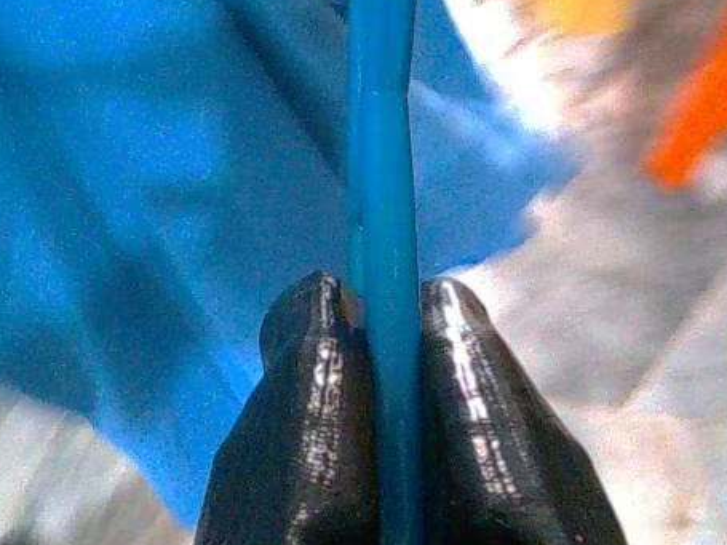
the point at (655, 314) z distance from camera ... 86.9 cm
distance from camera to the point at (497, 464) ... 6.1 cm
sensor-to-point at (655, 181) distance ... 95.3 cm
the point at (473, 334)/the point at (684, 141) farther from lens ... the point at (684, 141)
